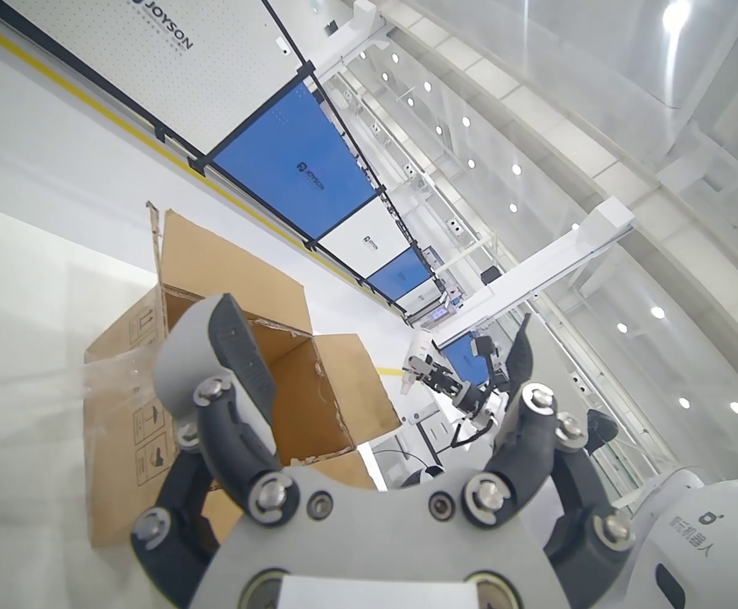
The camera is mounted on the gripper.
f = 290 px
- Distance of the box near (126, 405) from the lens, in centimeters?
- 31 cm.
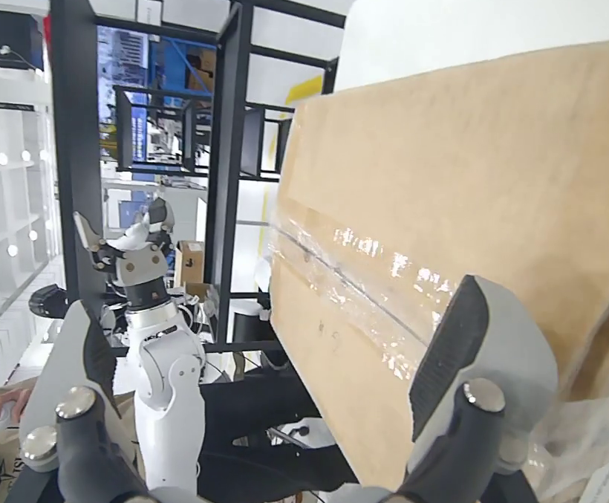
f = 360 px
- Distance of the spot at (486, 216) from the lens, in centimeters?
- 15 cm.
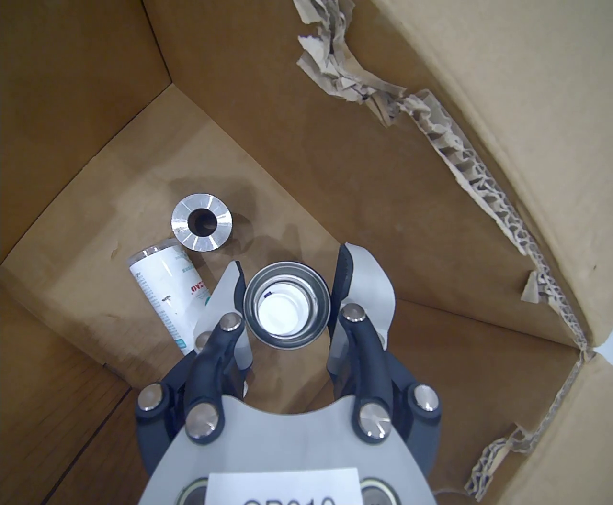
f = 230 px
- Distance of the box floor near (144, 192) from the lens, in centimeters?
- 19 cm.
